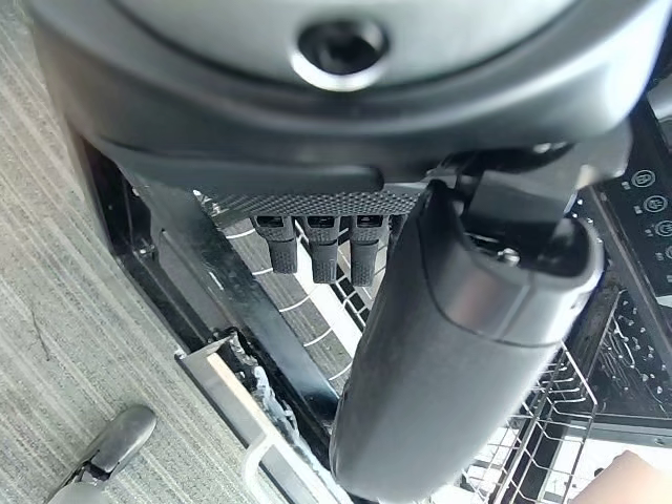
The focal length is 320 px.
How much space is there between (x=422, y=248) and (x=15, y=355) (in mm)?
747

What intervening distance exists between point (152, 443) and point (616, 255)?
77.2 centimetres

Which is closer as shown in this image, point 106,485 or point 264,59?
point 264,59

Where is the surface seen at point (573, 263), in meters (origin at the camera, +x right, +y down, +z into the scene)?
(0.040, 0.000, 0.057)

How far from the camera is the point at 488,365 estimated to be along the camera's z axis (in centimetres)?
6.7

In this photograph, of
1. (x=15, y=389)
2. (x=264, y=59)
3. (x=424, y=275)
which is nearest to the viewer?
(x=264, y=59)

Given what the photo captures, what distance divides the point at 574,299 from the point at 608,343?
1.556 ft

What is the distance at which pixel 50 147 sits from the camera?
0.591m

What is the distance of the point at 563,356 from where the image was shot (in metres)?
0.456

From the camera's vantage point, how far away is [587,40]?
4.2cm

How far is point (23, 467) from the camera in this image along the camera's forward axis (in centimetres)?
50.2

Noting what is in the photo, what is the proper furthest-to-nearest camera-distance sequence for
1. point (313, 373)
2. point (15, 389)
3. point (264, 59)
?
point (15, 389) → point (313, 373) → point (264, 59)

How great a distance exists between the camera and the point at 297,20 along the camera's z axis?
0.137 feet

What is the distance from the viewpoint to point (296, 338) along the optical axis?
182 millimetres

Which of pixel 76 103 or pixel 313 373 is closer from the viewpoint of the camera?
pixel 76 103

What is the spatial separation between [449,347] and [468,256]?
2.1cm

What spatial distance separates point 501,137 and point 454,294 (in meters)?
0.029

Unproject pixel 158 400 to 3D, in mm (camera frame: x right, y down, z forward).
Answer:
(-363, 255, 601)

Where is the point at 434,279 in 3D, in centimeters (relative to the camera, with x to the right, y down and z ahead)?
(1.7, 0.3, 6.5)

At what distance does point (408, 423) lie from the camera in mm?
81

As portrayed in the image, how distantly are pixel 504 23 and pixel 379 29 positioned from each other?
0.053 ft

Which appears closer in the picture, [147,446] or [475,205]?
[475,205]

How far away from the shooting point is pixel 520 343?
0.062 meters
